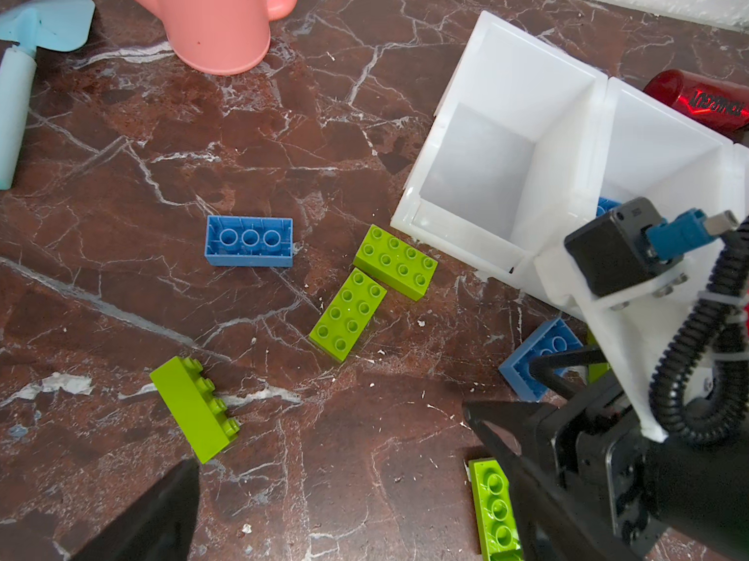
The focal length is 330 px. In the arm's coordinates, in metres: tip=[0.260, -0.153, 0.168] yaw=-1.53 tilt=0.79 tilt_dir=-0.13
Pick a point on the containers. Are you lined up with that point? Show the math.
Containers: pixel (522, 86)
Going straight down, the gripper lands at: (313, 435)
Gap right in the picture ≈ 0.181 m
Gap up in the picture ≈ 0.281 m
Picture right, in the arm's axes = (cos(yaw), sin(yaw)) = (cos(-1.53), sin(-1.53)) = (0.041, -0.999)
Picture up, in the arm's axes = (-sin(yaw), cos(yaw)) = (0.999, 0.041)
Move = gap right · picture right + gap up · picture up = 0.181 · (0.041, -0.999) + 0.281 · (0.999, 0.041) = (0.288, -0.169) m
Goal = tip + move = (0.260, -0.153) + (0.288, -0.169) = (0.548, -0.322) m
Distance to move = √(0.288² + (-0.169)²) = 0.334 m
Lined up (within 0.02 m)? 0.334 ≥ 0.02, so no
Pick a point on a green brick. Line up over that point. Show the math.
Green brick: pixel (195, 406)
Going straight down, the gripper lands at: (313, 435)
Gap right in the picture ≈ -0.077 m
Gap up in the picture ≈ 0.020 m
Picture right, in the arm's axes = (cos(yaw), sin(yaw)) = (cos(-1.53), sin(-1.53)) = (0.041, -0.999)
Picture up, in the arm's axes = (-sin(yaw), cos(yaw)) = (0.999, 0.041)
Move = gap right · picture right + gap up · picture up = -0.077 · (0.041, -0.999) + 0.020 · (0.999, 0.041) = (0.017, 0.078) m
Goal = tip + move = (0.260, -0.153) + (0.017, 0.078) = (0.277, -0.075) m
Distance to move = √(0.017² + 0.078²) = 0.080 m
Lined up already (within 0.02 m)? 0.080 ≥ 0.02, so no
